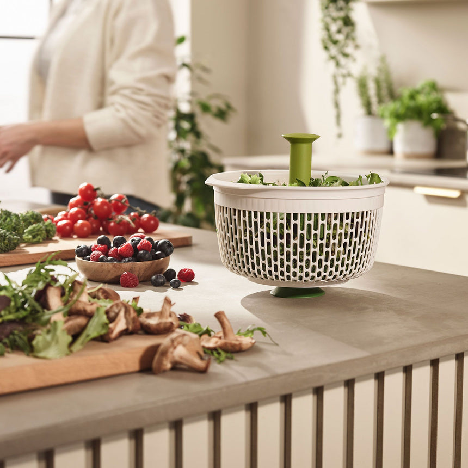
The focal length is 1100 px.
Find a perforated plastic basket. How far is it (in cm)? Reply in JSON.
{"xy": [297, 228], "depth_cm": 141.2}
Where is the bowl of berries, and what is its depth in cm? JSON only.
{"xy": [123, 258], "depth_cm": 160.5}
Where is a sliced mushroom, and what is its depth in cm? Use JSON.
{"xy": [180, 352], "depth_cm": 120.6}
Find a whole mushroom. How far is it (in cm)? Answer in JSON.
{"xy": [226, 337], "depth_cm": 127.4}
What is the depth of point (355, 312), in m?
1.437
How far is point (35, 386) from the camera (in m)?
1.166
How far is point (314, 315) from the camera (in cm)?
141.7
